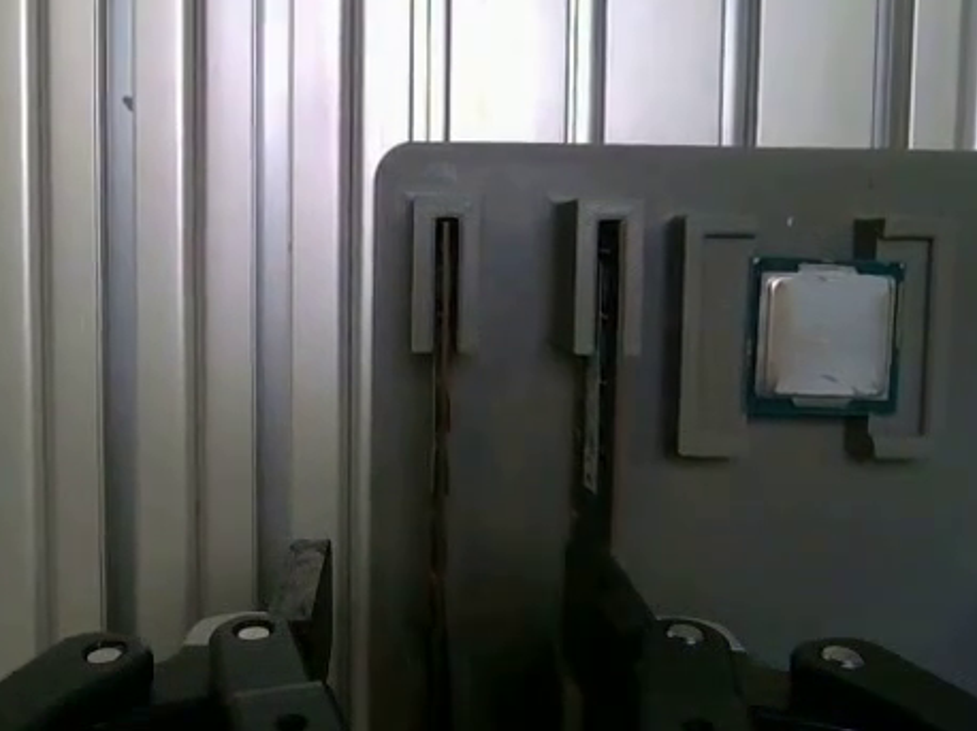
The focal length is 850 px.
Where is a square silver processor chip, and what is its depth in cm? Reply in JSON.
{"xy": [826, 316], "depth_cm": 19.6}
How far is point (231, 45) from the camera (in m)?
0.212
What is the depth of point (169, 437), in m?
0.217
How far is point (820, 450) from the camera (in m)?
0.210
